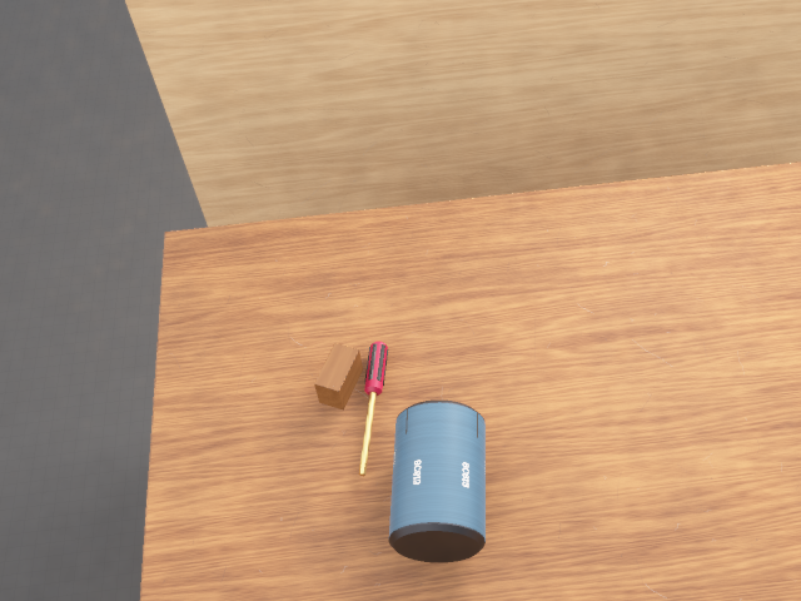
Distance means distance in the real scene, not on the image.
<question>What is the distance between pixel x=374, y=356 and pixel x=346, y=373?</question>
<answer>Roughly 4cm.</answer>
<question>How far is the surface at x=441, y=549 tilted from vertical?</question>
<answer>Roughly 0°.</answer>
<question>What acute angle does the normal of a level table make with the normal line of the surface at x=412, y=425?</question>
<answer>Roughly 35°.</answer>
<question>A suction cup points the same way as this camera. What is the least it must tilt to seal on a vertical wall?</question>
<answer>Roughly 54°.</answer>
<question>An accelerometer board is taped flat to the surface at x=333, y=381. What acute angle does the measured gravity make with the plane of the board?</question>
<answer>Roughly 89°.</answer>
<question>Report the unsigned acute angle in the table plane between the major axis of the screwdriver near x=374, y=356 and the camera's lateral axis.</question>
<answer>Roughly 84°.</answer>
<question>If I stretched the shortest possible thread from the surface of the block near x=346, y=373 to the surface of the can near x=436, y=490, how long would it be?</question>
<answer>Roughly 6cm.</answer>
